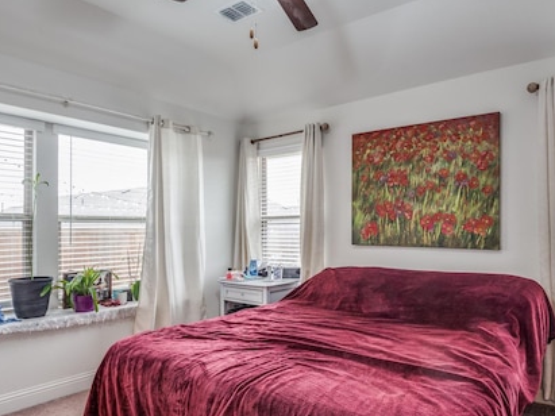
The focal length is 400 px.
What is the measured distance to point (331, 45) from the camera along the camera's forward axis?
3.11 metres

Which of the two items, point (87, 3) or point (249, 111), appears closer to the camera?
point (87, 3)

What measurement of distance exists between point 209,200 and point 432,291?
2537mm

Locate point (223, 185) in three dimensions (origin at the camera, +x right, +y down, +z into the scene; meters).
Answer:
(-0.55, -0.22, 4.44)

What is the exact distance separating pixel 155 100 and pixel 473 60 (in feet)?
8.96

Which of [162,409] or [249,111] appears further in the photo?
[249,111]

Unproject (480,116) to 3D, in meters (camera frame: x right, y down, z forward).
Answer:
(1.53, -0.69, 2.90)

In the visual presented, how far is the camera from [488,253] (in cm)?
281

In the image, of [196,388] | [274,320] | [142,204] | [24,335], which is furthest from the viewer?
[142,204]

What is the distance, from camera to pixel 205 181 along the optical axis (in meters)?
4.30

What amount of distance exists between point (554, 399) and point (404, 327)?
3.97 feet

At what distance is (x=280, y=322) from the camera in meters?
2.41

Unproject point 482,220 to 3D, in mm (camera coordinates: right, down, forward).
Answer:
(1545, 95, 2823)

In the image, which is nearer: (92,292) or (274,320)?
(274,320)

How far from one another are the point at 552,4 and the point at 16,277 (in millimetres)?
4148

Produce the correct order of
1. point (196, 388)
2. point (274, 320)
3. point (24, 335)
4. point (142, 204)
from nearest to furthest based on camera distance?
point (196, 388) < point (274, 320) < point (24, 335) < point (142, 204)

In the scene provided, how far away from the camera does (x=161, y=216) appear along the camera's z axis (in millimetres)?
3737

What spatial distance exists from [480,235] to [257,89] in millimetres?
2387

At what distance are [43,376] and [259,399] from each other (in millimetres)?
2459

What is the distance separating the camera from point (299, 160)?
13.7 feet

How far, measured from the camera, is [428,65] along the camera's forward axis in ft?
9.89

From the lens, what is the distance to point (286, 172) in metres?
4.28

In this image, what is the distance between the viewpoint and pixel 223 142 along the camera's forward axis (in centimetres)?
448
